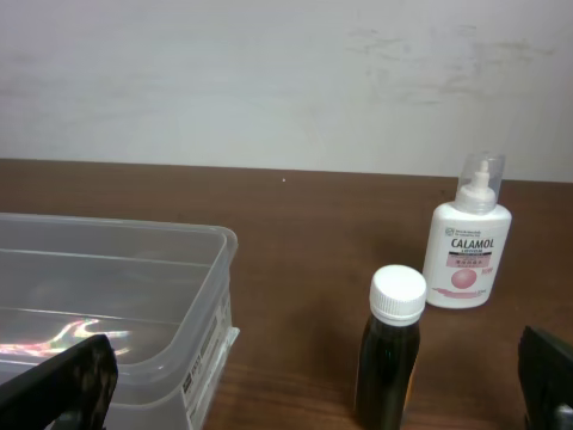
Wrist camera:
Taken left-right from the claw, the white bottle is located 5.1 in to the right.
The gap between the jaw tips and the box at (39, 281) is about 13.1 in.
